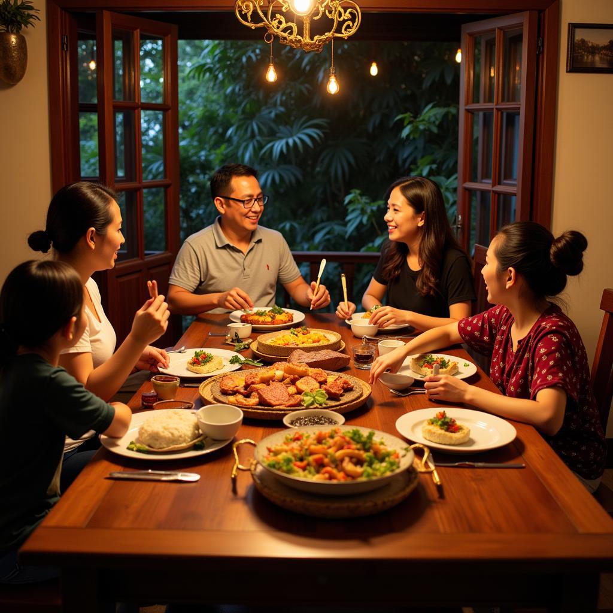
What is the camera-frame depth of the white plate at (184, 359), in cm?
224.8
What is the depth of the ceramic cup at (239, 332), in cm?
260.0
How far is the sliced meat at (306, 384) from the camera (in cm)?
189.4
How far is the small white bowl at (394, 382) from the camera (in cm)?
202.7
